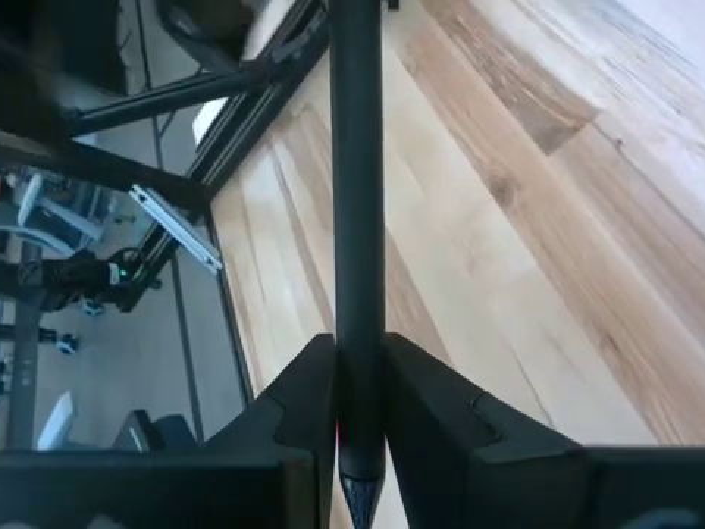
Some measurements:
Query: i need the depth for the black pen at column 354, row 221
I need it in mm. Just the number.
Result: 90
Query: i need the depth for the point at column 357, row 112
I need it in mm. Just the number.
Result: 87
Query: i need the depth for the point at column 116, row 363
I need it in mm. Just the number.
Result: 2696
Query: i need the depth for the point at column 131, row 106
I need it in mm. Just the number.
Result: 513
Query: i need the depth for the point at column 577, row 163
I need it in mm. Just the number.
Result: 314
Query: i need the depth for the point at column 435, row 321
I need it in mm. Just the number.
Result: 365
